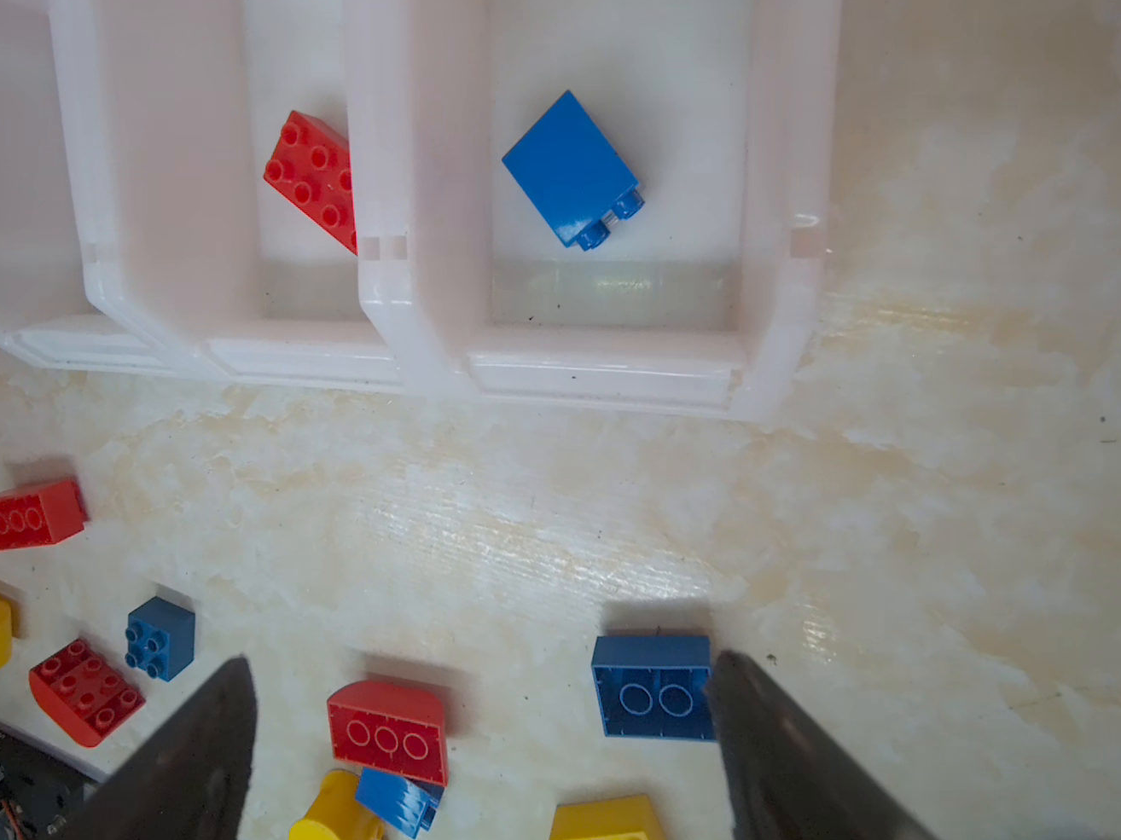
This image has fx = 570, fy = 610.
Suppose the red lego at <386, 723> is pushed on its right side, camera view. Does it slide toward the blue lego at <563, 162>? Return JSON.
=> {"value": "no"}
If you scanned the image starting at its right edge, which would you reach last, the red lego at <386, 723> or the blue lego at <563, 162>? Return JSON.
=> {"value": "the red lego"}
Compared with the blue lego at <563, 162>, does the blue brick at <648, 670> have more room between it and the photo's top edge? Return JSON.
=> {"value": "yes"}
